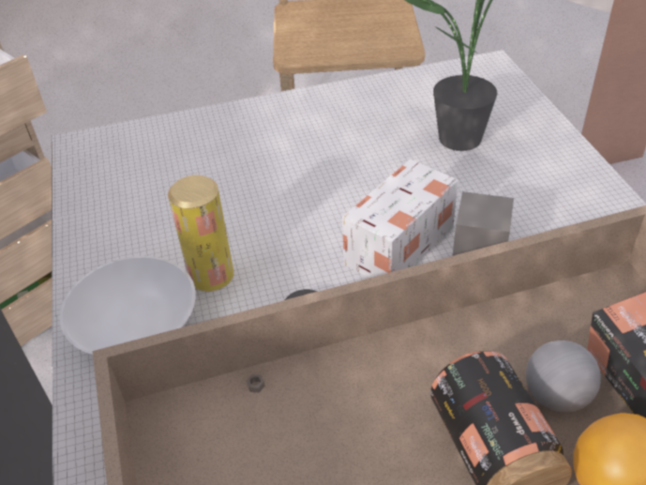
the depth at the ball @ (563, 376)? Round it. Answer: approximately 65 centimeters
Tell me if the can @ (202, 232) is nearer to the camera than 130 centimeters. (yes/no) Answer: yes
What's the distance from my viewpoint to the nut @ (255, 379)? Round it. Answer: approximately 73 centimeters
